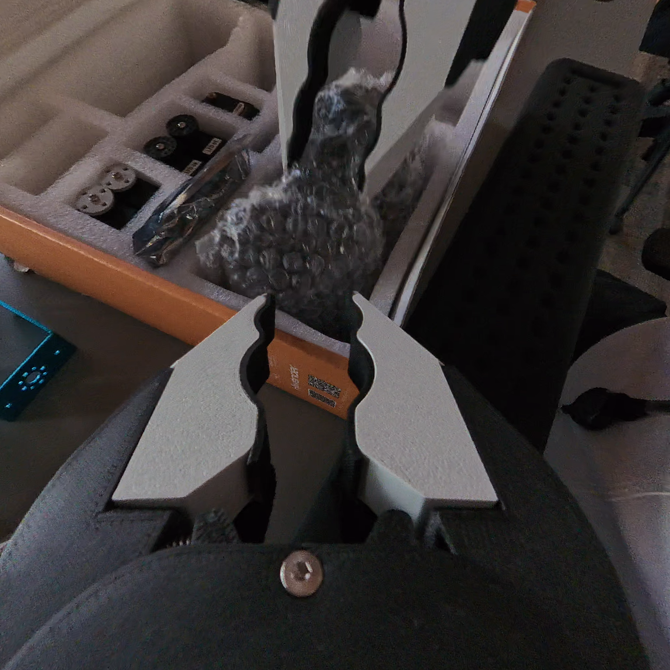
What distance is the white foam insert at (x=147, y=122) from the camera at, in cm? Use a full sentence. The range from the camera to the white foam insert at (x=147, y=122) is 21.3 centimeters.
Check which of the silver foil bag at (x=193, y=204) and the point at (x=558, y=501) is farther from the camera. Use a full sentence. Checking the silver foil bag at (x=193, y=204) against the point at (x=558, y=501), the farther from the camera turns out to be the silver foil bag at (x=193, y=204).
I'd like the distance from the camera to the black perforated panel at (x=529, y=226). Measure in cm. Use a full sentence. The distance between the lens and the black perforated panel at (x=529, y=226) is 27.0 centimeters.
How far is the open orange box at (x=98, y=267) from where the picture was taken, in cm? Use a full sentence. The open orange box at (x=98, y=267) appears at a camera distance of 16.1 centimeters.
What's the 3D distance the open orange box at (x=98, y=267) to the point at (x=558, y=501), in cm? Use a full sentence. Going straight from the open orange box at (x=98, y=267) to the point at (x=558, y=501) covers 19.1 centimeters.
I need to know which is nearer the camera, the point at (x=142, y=325) or the point at (x=284, y=379). Use a full sentence. Between the point at (x=142, y=325) and the point at (x=284, y=379), the lens is nearest to the point at (x=284, y=379).
